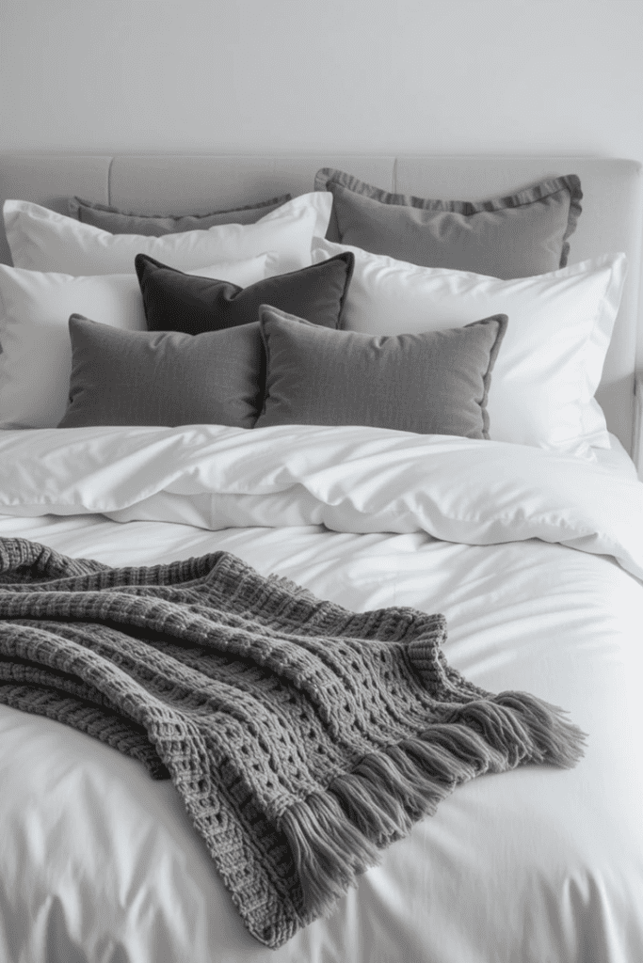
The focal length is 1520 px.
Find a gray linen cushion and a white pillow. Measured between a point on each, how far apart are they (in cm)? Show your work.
Gray linen cushion: at (458, 226), depth ≈ 337.0 cm
White pillow: at (530, 341), depth ≈ 311.5 cm
Offset in the image plane ≈ 30.6 cm
Depth offset = 337.0 - 311.5 = 25.5 cm
Total distance = sqrt(offset in the image plane^2 + depth offset^2) = sqrt(30.6^2 + 25.5^2) = 39.8 cm
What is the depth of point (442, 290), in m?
3.171
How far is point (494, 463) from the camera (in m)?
2.632
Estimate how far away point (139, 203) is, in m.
3.647
